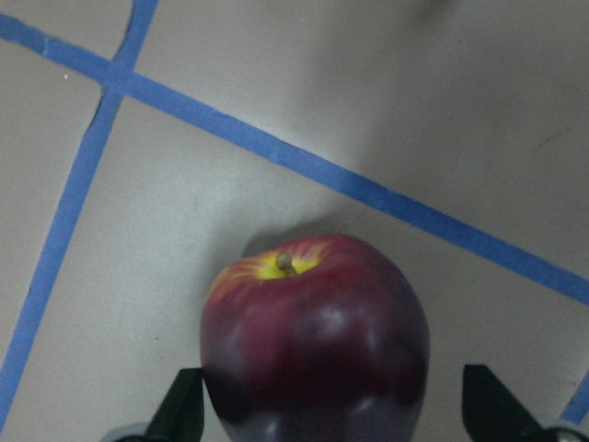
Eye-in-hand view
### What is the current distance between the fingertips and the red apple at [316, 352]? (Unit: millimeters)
Around 39 millimeters, I'd say.

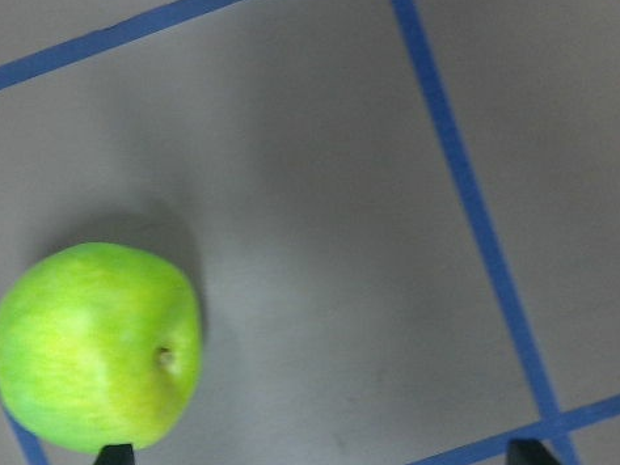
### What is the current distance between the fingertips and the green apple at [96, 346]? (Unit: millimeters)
Around 99 millimeters, I'd say.

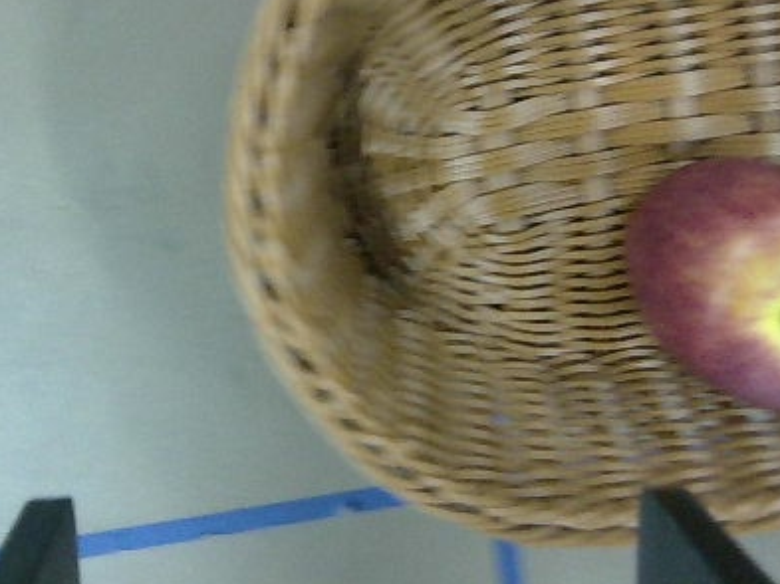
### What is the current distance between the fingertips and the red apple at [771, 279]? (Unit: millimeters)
Around 179 millimeters, I'd say.

